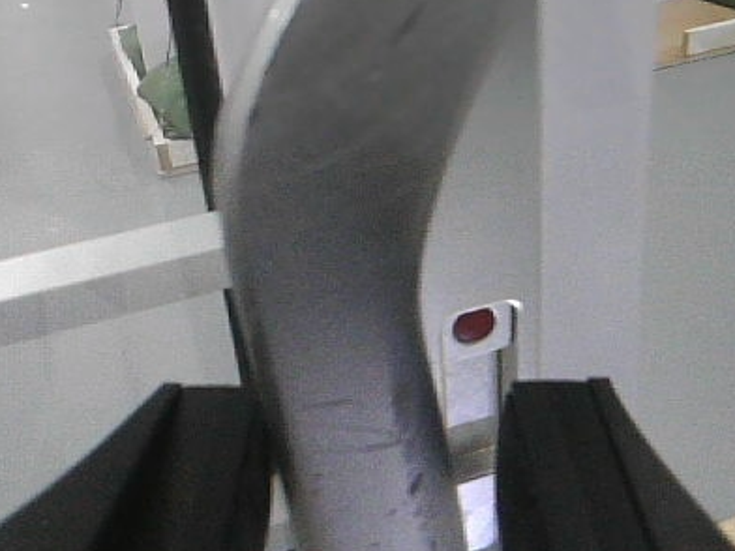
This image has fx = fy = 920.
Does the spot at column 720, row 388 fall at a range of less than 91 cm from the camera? no
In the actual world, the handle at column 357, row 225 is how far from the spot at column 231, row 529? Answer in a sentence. The vector from the handle at column 357, row 225 to the spot at column 231, row 529 has a length of 3.2 cm.
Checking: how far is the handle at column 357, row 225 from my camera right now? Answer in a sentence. From the viewpoint of this photo, the handle at column 357, row 225 is 9.3 cm away.
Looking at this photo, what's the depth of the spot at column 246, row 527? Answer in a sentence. The distance from the camera to the spot at column 246, row 527 is 10.0 cm.
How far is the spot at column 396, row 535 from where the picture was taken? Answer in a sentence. The spot at column 396, row 535 lies at roughly 11.6 cm from the camera.
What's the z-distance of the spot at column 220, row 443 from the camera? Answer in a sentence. From where the picture was taken, the spot at column 220, row 443 is about 10.2 cm away.
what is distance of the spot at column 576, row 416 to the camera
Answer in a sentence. Looking through the camera, the spot at column 576, row 416 is about 9.9 cm away.
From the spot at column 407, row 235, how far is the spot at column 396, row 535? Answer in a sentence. As the crow flies, the spot at column 407, row 235 to the spot at column 396, row 535 is 4.1 cm.
